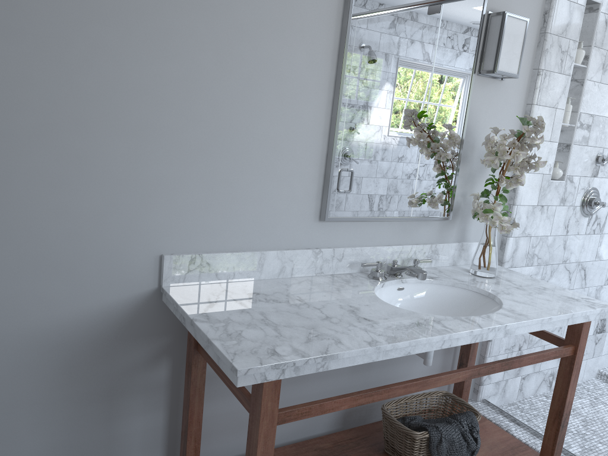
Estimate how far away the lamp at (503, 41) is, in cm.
229.5
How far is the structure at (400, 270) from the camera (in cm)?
219.7
